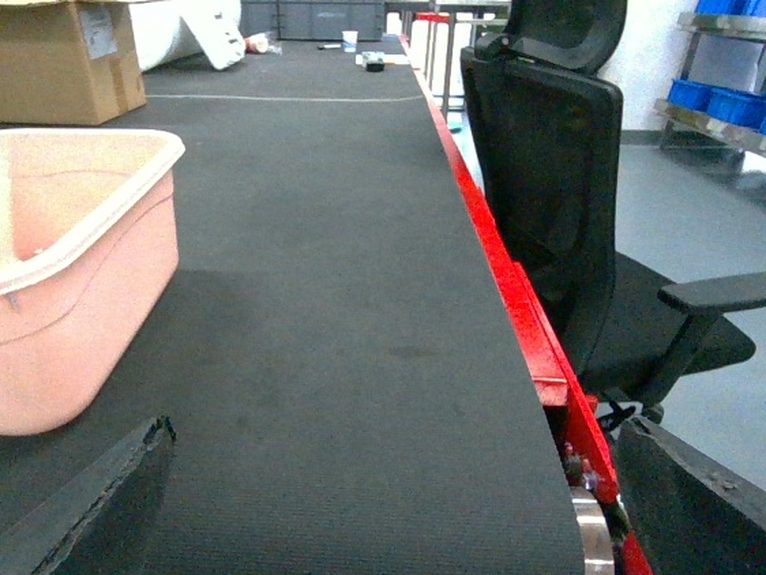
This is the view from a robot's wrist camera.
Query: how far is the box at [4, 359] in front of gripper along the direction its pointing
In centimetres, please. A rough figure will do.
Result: 19 centimeters
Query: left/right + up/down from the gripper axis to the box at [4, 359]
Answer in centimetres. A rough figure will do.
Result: 21 centimeters to the left, then 12 centimeters down
